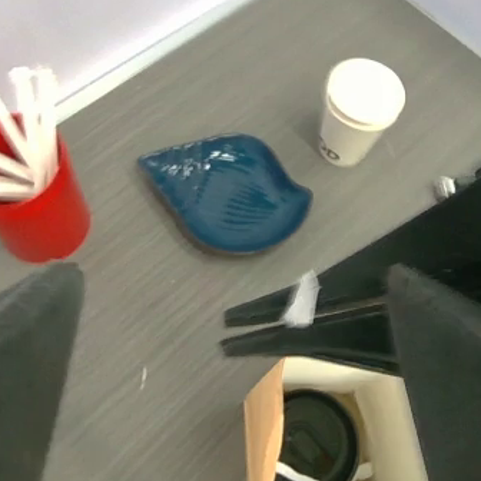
> Work out which of the item at (264, 450) and the thin white wrapped straw at (302, 297) is closer to the camera.
the thin white wrapped straw
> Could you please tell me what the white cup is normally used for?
It is normally used for holding a drink.
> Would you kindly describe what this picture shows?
A dark gripper is over a grey surface with a blue leaf-shaped dish, a white cup, a red container of white sticks, and an open brown and white container with a round black item inside.
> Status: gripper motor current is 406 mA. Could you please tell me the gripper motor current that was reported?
It is 406 mA.
> Across, is the lidless cream cup at (360, 110) bigger than 5 centimetres? (Y/N)
Y
> I'm curious how wide the blue leaf dish at (222, 198) is.
15.4 centimetres
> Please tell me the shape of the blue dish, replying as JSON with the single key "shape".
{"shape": "leaf"}
